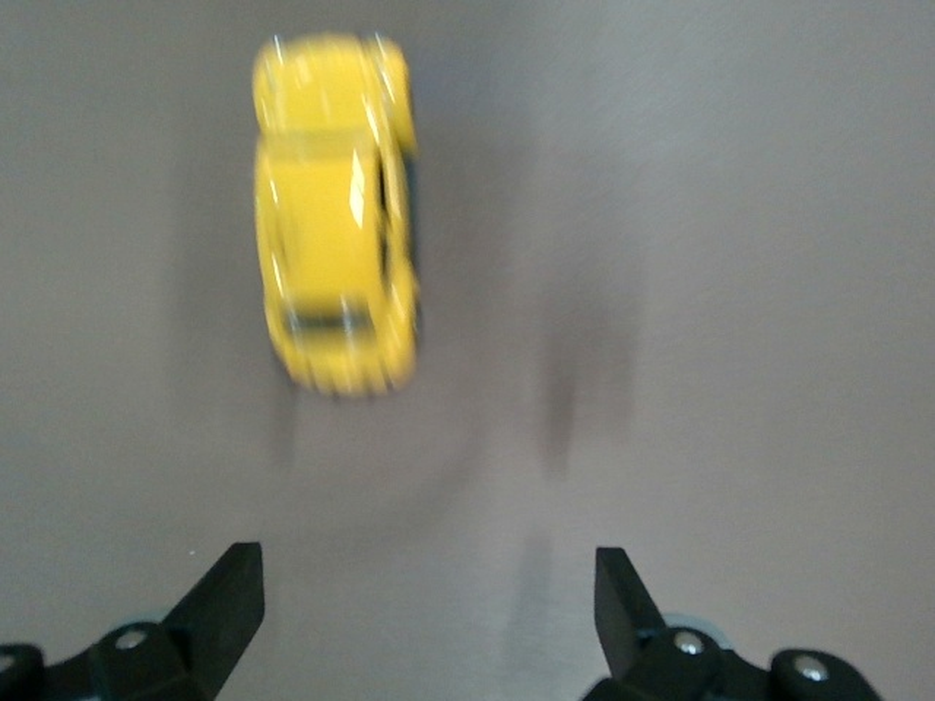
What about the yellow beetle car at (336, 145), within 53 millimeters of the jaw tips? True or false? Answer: False
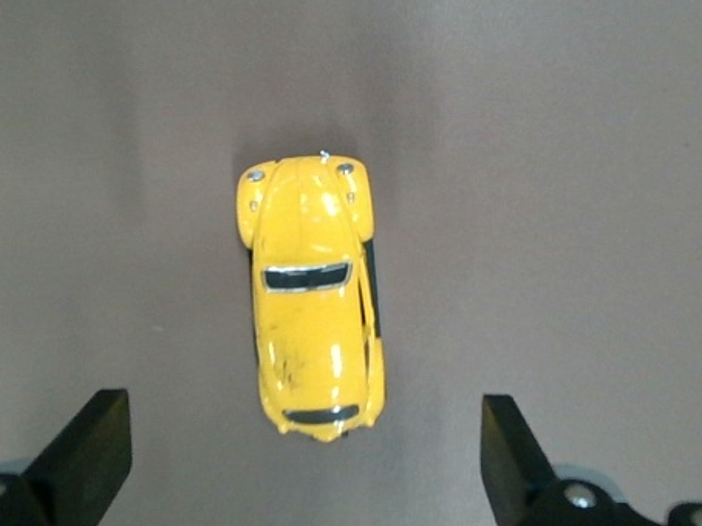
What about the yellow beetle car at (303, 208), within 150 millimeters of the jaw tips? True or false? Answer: True
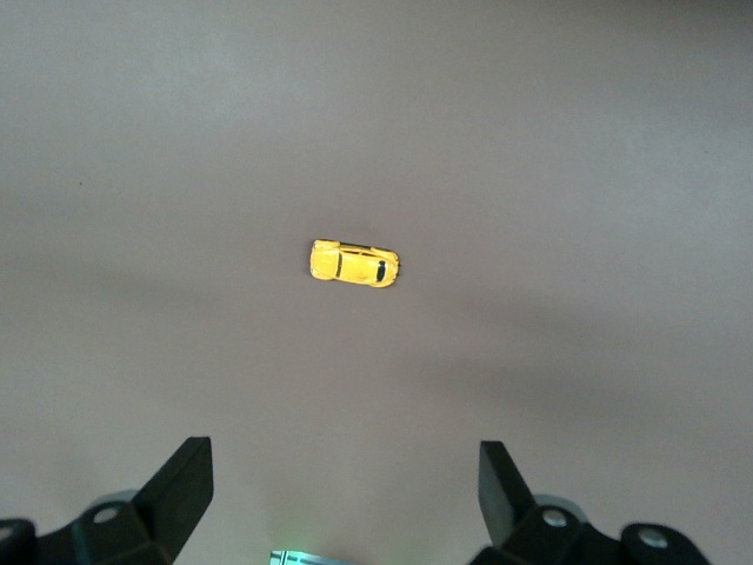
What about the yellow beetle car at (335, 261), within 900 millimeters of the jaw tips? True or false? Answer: True
